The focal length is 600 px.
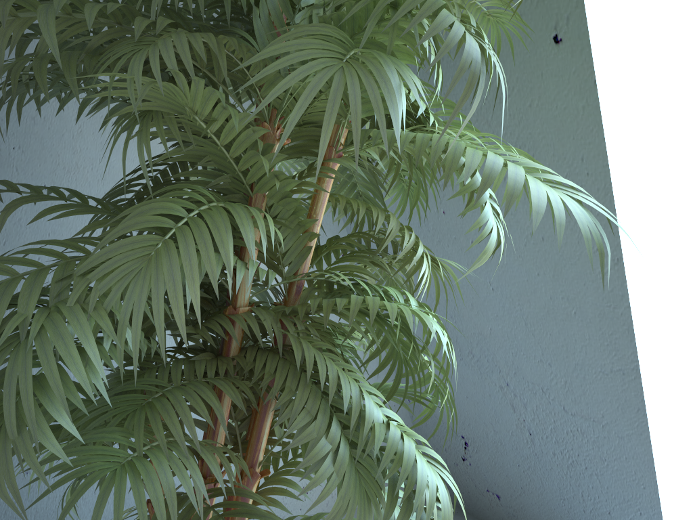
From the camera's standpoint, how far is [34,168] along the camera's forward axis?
5.44 feet

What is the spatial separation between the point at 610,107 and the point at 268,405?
3.43 feet

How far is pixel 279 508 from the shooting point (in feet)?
3.07

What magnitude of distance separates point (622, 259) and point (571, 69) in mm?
490

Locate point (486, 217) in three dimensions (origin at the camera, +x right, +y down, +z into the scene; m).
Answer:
(0.16, -0.05, 0.71)

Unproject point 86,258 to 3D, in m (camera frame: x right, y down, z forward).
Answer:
(-0.28, 0.00, 0.65)

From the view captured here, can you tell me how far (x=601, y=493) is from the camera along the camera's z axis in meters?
2.00

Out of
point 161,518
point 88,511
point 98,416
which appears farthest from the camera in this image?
point 88,511

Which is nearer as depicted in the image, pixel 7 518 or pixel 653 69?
pixel 653 69

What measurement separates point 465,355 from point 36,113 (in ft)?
5.20

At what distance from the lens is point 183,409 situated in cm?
68

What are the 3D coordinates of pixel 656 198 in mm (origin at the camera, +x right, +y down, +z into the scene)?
(814, -161, 1577)

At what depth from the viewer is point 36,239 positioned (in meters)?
1.68

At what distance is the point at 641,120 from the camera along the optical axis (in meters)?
1.48

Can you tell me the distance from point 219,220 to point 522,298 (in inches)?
53.7

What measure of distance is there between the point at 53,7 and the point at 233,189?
322 millimetres

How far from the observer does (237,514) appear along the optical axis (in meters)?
0.79

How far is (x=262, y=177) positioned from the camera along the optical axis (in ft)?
2.69

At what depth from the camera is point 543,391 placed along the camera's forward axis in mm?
1966

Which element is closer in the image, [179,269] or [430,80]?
[179,269]

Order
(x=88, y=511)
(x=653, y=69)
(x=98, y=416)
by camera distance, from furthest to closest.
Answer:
(x=88, y=511)
(x=653, y=69)
(x=98, y=416)

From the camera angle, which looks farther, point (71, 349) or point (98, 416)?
point (98, 416)

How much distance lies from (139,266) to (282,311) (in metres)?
0.28
